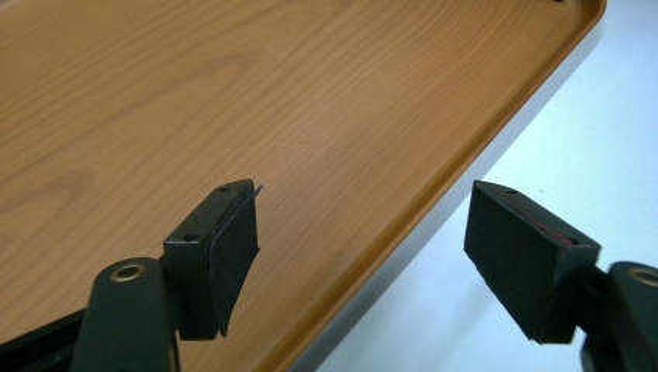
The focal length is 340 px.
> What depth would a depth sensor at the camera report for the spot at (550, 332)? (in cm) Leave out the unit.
7.2
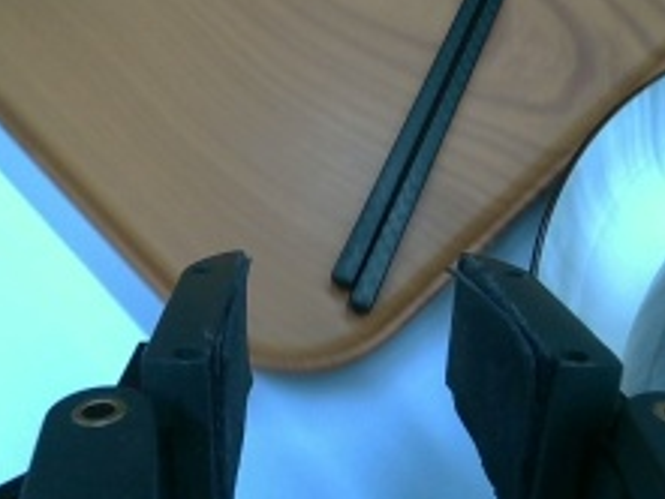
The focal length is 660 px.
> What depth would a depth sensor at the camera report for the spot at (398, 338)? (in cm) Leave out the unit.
16.6
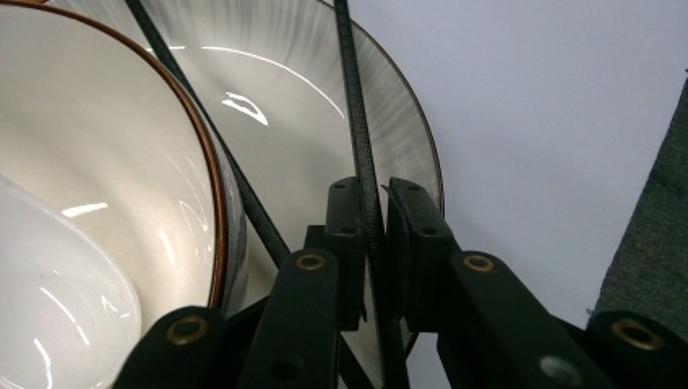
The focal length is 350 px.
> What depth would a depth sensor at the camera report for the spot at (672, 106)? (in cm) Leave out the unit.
15.5
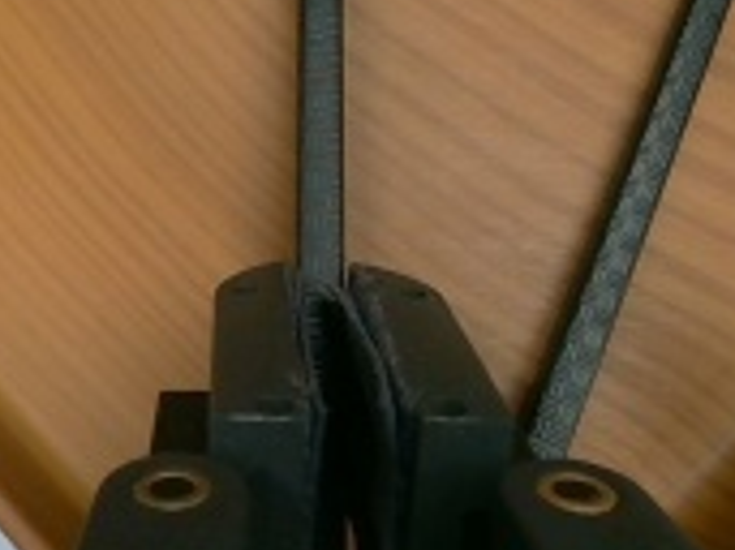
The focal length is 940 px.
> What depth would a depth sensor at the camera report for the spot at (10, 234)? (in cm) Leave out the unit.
11.4
